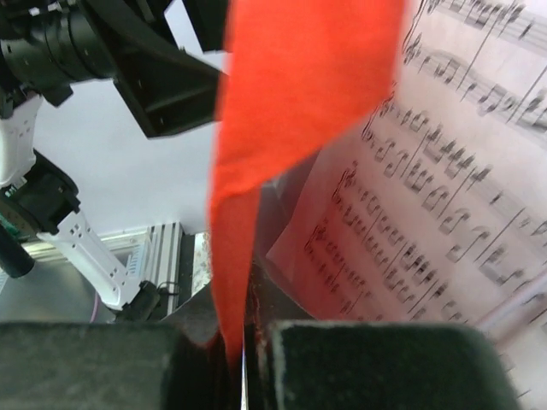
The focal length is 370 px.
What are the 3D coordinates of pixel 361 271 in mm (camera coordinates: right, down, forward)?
(45, 34, 192)

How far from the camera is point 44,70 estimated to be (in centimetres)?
27.6

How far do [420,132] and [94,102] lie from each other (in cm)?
71.2

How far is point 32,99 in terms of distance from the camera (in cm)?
36.1

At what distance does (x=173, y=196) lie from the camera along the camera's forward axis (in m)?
0.91

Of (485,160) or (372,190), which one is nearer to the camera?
(485,160)

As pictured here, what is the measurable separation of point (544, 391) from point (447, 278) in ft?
0.14

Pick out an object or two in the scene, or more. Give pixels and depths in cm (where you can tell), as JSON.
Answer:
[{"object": "red page", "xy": [298, 85]}, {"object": "white page", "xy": [478, 128], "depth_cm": 13.5}]

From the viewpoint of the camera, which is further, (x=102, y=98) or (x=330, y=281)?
(x=102, y=98)

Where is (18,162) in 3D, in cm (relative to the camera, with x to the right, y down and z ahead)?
(-31.7, -5.3, 43.3)

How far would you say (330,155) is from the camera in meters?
0.21

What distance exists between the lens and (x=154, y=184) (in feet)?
2.88

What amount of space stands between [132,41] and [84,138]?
2.113ft

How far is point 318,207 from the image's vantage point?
22.1cm

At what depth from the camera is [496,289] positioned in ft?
0.42

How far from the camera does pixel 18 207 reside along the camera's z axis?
0.47 metres

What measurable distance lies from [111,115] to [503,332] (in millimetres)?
764

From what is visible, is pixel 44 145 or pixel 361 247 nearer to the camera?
pixel 361 247
